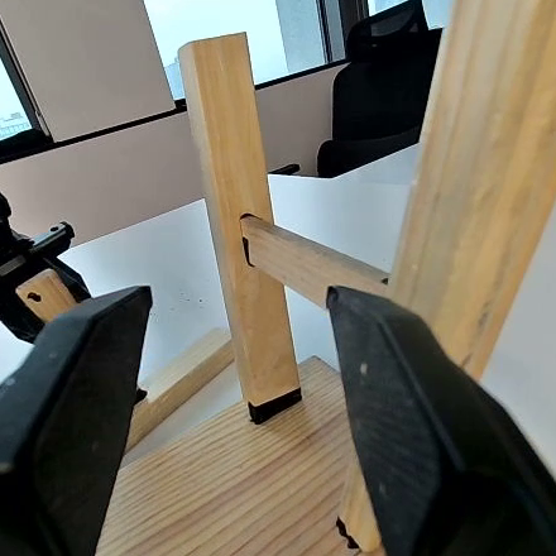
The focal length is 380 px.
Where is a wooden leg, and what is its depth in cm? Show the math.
Pixel: (216, 72)
Opposite edges: (211, 39), (272, 414)
Size in the image = sqrt((272 - 211)^2 + (414 - 39)^2) = 380 px
Actual size ≈ 21.5 cm
Depth = focal length * actual size / size in the image = 380 * 21.5 / 380 = 21.5 cm
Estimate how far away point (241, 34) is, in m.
0.197
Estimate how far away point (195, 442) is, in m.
0.240
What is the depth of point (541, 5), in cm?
6.7
